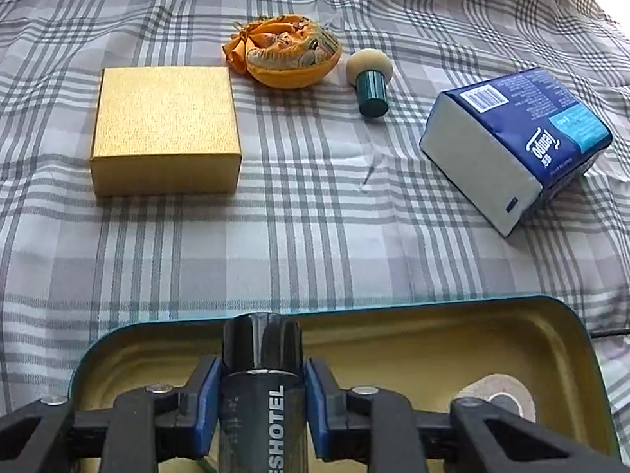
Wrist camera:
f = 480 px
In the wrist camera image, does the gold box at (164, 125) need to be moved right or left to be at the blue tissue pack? Right.
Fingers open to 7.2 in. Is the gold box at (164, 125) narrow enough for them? Yes.
